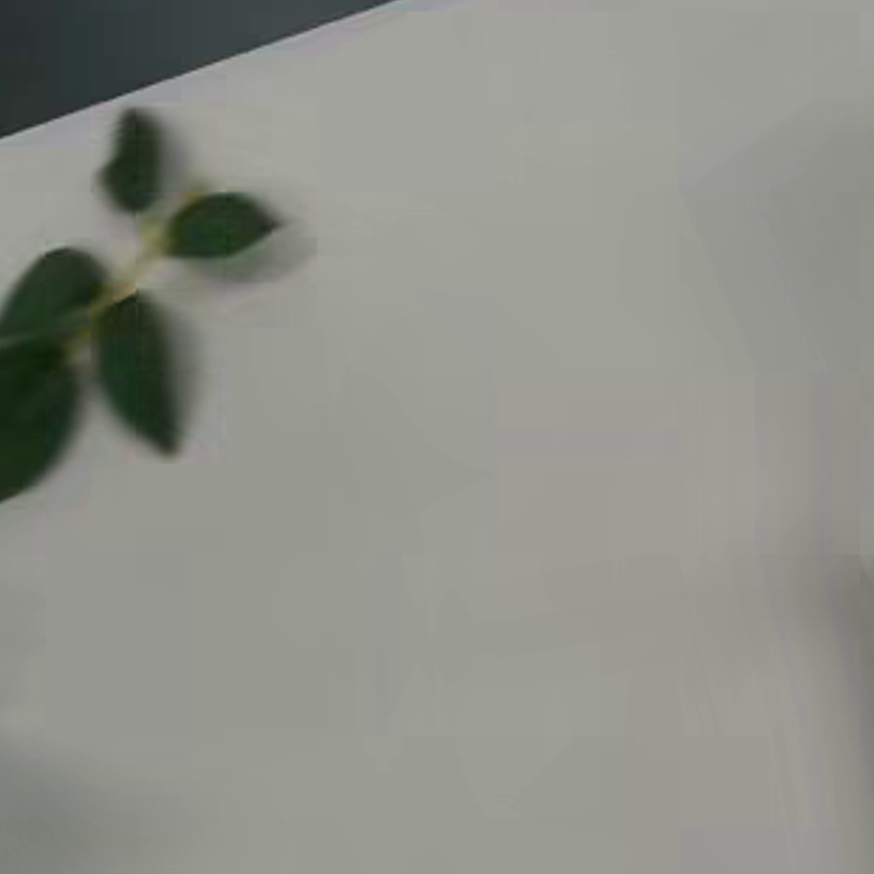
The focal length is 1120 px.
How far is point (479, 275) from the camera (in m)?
0.344
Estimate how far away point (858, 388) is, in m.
0.301
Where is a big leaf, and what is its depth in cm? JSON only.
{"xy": [1, 425], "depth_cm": 39.1}
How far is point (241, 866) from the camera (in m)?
0.340
